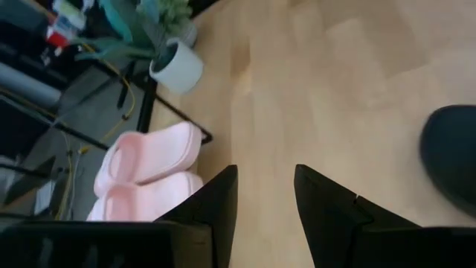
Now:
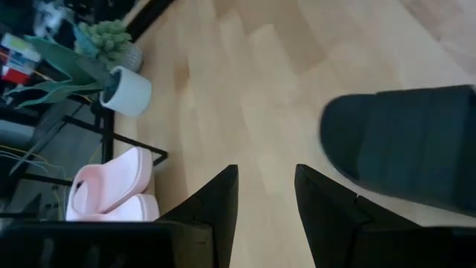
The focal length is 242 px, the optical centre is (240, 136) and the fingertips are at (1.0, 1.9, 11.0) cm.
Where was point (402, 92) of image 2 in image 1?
out of view
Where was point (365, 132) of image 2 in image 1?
out of view
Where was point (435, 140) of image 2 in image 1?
out of view
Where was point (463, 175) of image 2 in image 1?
out of view
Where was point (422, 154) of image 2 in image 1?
out of view
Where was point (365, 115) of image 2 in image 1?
out of view
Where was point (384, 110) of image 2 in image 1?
out of view
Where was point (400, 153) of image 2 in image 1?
out of view
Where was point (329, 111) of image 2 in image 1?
[434, 122]
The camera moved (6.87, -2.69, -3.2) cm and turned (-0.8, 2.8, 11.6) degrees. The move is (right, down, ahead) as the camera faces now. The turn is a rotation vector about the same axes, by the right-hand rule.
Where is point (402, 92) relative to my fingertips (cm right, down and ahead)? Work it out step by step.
Match in image 1: out of view, so can't triangulate
Depth ≈ 20.2 cm
Right of the camera ≈ 13.8 cm
Down from the camera ≈ -3.7 cm
From the fingertips = (right, down, depth) - fingertips = (13.8, -3.7, 20.2) - (1.0, 1.9, 11.0) = (12.8, -5.6, 9.2) cm
Between the fingers? no
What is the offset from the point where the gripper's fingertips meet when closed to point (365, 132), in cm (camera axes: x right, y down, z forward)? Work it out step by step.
Match in image 1: out of view, so can't triangulate
Depth ≈ 21.1 cm
Right of the camera = (x - centre x) × depth / focal length = (365 - 240) × 21.1 / 242 = 10.9 cm
Down from the camera = (y - centre y) × depth / focal length = (132 - 136) × 21.1 / 242 = -0.3 cm
From the fingertips = (right, down, depth) - fingertips = (10.9, -0.3, 21.1) - (1.0, 1.9, 11.0) = (9.9, -2.2, 10.1) cm
Between the fingers? no
